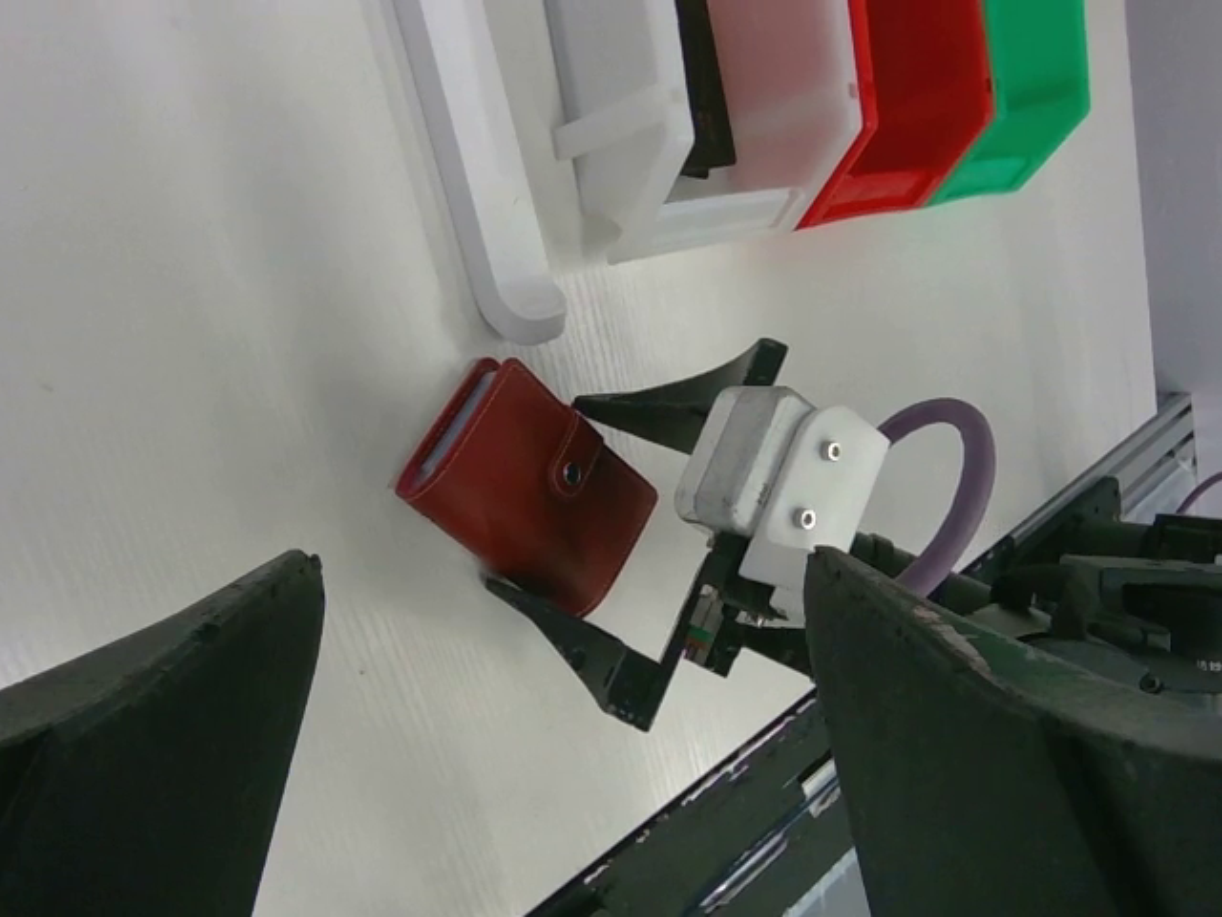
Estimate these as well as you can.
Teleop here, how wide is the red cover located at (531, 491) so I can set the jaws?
The red cover located at (531, 491) has a width of 7.3 cm.

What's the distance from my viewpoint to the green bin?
The z-distance from the camera to the green bin is 51.8 cm.

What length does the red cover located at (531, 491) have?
The length of the red cover located at (531, 491) is about 10.6 cm.

